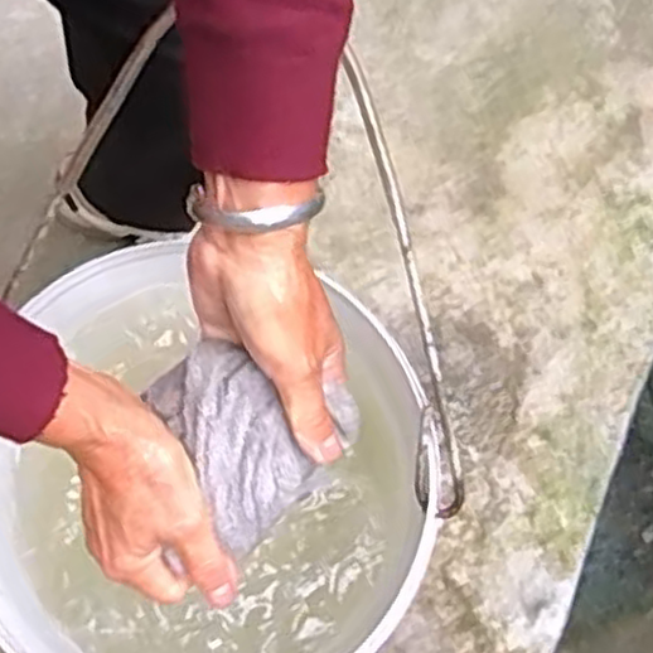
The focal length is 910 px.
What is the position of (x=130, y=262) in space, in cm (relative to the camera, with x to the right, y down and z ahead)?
(-13.6, -4.4, 63.1)

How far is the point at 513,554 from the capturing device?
0.909m

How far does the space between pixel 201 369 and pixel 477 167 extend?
0.670 meters

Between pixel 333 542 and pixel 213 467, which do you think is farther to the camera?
pixel 333 542

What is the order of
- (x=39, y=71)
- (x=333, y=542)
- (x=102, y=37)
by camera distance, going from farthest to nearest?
(x=39, y=71) > (x=333, y=542) > (x=102, y=37)

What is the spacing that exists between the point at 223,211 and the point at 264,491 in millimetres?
142

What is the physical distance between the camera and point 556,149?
1048 mm

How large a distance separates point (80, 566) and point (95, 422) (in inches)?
10.49

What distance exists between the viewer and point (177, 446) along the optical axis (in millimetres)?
448

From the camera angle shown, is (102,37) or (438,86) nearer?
(102,37)

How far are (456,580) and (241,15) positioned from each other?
694 mm

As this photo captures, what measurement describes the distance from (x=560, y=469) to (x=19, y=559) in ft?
1.793

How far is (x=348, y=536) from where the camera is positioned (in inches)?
25.38

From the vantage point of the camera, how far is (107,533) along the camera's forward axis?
1.471ft

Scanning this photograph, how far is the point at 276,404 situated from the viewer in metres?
0.432

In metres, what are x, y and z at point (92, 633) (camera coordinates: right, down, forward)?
(-0.161, 0.211, 0.628)

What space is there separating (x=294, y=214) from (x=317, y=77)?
0.058 metres

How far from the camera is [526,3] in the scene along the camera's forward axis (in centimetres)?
110.5

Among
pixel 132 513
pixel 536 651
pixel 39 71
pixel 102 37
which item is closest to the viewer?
pixel 132 513

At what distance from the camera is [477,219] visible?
1015mm

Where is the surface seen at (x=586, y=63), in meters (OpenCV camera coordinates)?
(0.314, -0.317, 1.092)

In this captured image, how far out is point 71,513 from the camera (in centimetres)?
65.6

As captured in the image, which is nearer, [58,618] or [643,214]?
[58,618]
